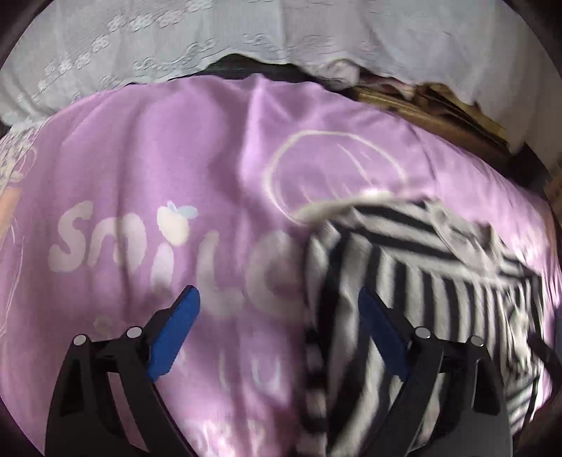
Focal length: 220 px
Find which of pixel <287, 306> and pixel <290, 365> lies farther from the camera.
Pixel <287, 306>, by depth.
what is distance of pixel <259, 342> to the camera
I'd estimate 0.115 meters.
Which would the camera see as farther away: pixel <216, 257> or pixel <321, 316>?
Pixel <216, 257> is the farther one.
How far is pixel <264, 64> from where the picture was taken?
Approximately 0.330 meters.
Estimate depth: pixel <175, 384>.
It's about 0.086 meters away.
